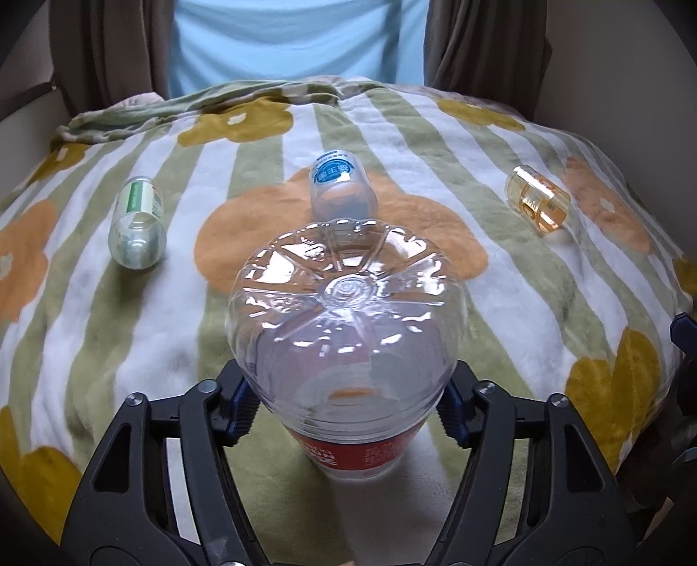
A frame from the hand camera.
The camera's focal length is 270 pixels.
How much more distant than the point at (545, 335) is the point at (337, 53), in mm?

673

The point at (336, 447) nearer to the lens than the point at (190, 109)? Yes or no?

Yes

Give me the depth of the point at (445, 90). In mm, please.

879

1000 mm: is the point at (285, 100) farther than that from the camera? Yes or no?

No

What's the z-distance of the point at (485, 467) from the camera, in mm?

43

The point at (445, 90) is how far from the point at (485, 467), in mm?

1199

